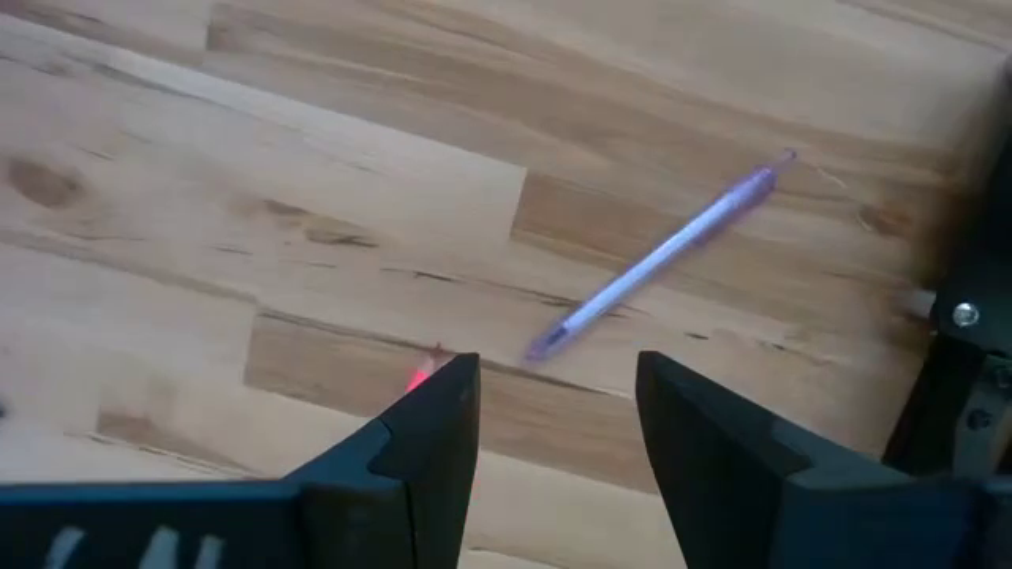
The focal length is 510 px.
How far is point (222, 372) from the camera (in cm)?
23.9
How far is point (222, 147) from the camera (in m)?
0.22
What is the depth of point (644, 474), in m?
0.25
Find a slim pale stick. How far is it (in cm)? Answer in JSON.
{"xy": [664, 256], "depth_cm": 22.9}
